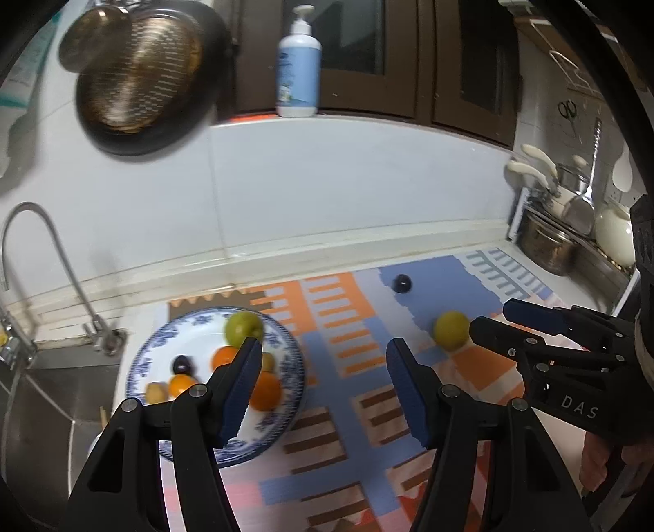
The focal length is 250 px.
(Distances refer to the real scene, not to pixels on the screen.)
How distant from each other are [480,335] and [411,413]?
0.272ft

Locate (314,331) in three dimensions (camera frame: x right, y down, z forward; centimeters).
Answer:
(-1.3, 6.9, 32.0)

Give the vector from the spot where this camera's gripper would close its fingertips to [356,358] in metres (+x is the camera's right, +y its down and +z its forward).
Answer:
(0.039, 0.060, 0.156)

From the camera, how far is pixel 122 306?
0.331 metres

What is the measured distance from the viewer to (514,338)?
106mm

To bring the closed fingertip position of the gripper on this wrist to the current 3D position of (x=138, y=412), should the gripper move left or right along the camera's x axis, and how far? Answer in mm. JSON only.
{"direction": "left", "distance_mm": 61}

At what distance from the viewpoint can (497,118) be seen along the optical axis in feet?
1.448

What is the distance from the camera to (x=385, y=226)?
449 mm

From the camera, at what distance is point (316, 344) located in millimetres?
303

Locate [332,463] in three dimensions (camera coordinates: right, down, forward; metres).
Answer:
(0.008, 0.169, 0.184)

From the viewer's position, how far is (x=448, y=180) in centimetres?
43.2

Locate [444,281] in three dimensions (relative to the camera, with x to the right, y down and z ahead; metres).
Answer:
(0.216, 0.007, 0.413)

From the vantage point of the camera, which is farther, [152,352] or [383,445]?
[152,352]

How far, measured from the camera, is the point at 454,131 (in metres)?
0.436

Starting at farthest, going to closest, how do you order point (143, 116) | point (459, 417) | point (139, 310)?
point (139, 310)
point (143, 116)
point (459, 417)

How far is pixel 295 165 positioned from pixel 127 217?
0.870ft

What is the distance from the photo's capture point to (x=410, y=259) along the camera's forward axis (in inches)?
18.34

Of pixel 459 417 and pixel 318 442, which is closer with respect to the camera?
pixel 459 417

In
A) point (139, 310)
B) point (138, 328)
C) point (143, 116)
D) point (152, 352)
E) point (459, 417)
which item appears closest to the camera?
point (459, 417)

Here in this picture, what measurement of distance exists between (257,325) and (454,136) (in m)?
0.475

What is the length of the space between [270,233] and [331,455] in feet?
1.036

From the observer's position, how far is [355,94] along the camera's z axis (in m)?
0.349

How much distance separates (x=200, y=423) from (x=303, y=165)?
0.344m

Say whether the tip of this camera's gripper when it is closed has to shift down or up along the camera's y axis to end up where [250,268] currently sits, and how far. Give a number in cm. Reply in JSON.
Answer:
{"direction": "up", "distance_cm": 5.0}

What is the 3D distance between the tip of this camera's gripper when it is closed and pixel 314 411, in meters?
0.142

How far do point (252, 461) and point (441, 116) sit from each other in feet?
2.106
